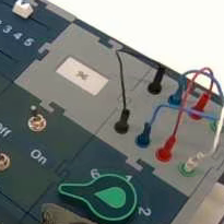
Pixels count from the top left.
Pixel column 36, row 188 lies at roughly 0.414 m from the camera.
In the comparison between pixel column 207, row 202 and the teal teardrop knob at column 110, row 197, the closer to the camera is the teal teardrop knob at column 110, row 197.
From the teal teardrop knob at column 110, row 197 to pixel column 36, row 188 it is 0.067 m.
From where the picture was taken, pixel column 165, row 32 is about 0.652 m away.
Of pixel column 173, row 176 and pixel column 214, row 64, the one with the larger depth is pixel column 214, row 64.
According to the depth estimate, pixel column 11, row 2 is 0.525 m from the camera.
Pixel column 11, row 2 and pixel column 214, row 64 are 0.266 m apart.
